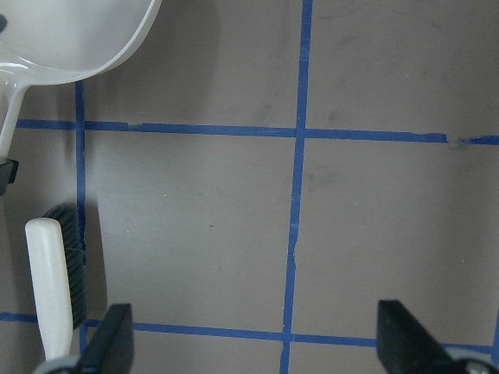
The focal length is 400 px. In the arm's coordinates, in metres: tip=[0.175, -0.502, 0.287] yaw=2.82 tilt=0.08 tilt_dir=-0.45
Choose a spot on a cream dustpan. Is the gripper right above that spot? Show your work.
Cream dustpan: pixel (79, 15)
Where the gripper would land: (256, 197)
Error right in the picture ≈ -0.188 m
Error up in the picture ≈ 0.202 m
Picture right, in the arm's axes = (cos(yaw), sin(yaw)) = (cos(2.82), sin(2.82)) = (-0.949, 0.316)
Picture up, in the arm's axes = (-sin(yaw), cos(yaw)) = (-0.316, -0.949)
Move = error right × picture right + error up × picture up = -0.188 × (-0.949, 0.316) + 0.202 × (-0.316, -0.949) = (0.115, -0.251) m
Target = tip + move = (0.175, -0.502) + (0.115, -0.251) = (0.290, -0.753) m
Length of the move = √(0.115² + (-0.251)²) = 0.276 m
Lined up (within 0.02 m)? 0.276 ≥ 0.02, so no
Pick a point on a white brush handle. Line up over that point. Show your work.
White brush handle: pixel (44, 236)
Where the gripper would land: (256, 197)
Error right in the picture ≈ -0.219 m
Error up in the picture ≈ -0.030 m
Picture right, in the arm's axes = (cos(yaw), sin(yaw)) = (cos(2.82), sin(2.82)) = (-0.949, 0.316)
Picture up, in the arm's axes = (-sin(yaw), cos(yaw)) = (-0.316, -0.949)
Move = error right × picture right + error up × picture up = -0.219 × (-0.949, 0.316) + (-0.030) × (-0.316, -0.949) = (0.217, -0.041) m
Target = tip + move = (0.175, -0.502) + (0.217, -0.041) = (0.392, -0.543) m
Length of the move = √(0.217² + (-0.041)²) = 0.221 m
Lined up before moving (within 0.02 m)? 0.221 ≥ 0.02, so no
